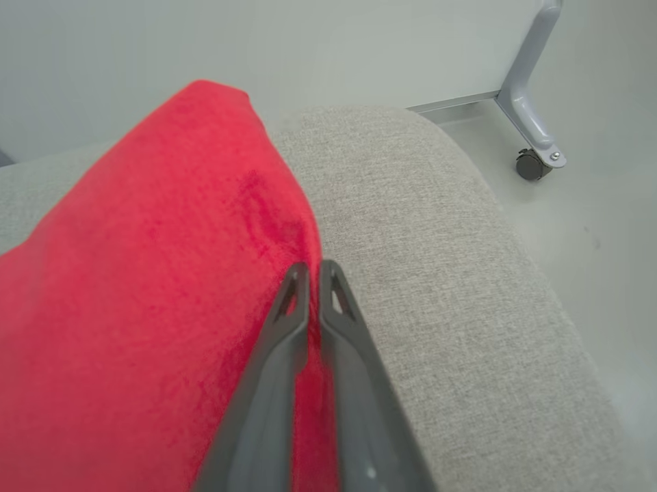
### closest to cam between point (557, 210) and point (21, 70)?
Point (21, 70)

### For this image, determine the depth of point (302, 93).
Roughly 58.6 cm

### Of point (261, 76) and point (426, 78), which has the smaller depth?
Point (261, 76)

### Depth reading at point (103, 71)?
Roughly 45.0 cm

